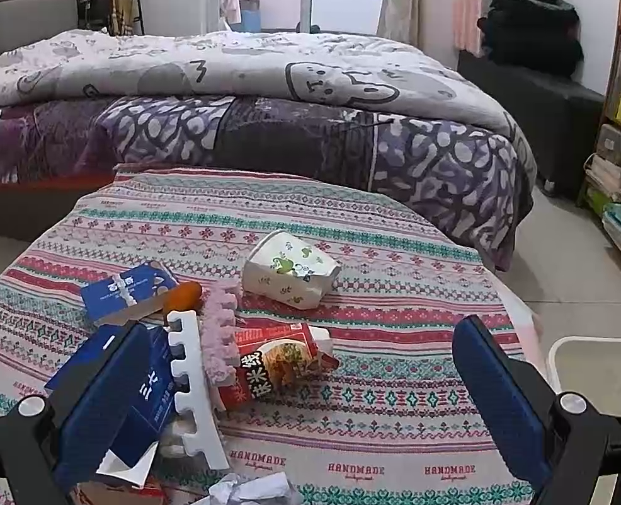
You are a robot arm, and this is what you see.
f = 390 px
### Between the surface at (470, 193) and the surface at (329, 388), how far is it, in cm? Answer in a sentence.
A straight line from the surface at (329, 388) to the surface at (470, 193) would be 42.5 centimeters long.

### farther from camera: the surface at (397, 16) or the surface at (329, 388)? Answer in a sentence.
Of the surface at (397, 16) and the surface at (329, 388), the more remote from the camera is the surface at (397, 16).

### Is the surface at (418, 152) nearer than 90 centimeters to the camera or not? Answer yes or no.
Yes.

